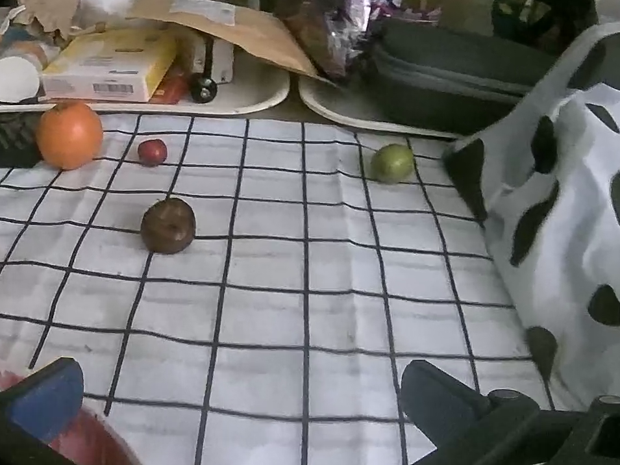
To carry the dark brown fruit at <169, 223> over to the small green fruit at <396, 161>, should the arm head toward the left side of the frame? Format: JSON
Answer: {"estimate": "no"}
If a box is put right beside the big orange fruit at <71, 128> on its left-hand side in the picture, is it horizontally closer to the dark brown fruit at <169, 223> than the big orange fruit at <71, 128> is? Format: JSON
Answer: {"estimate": "no"}
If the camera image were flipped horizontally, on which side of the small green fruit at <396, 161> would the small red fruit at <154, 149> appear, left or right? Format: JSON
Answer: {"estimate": "right"}
